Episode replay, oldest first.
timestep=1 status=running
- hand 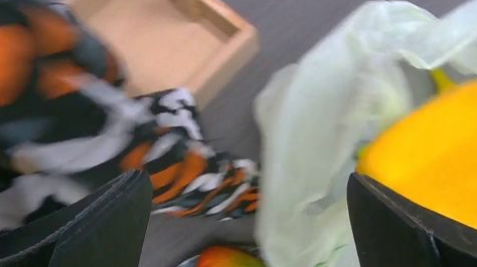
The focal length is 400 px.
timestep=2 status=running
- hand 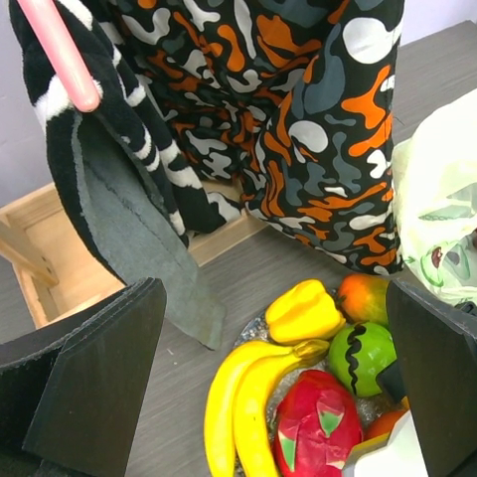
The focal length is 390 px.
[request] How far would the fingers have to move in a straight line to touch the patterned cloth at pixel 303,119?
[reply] 0.220 m.
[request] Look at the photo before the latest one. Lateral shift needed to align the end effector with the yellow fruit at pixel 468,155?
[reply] Right: 0.080 m.
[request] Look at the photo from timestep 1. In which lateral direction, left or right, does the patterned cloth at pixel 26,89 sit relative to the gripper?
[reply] Left.
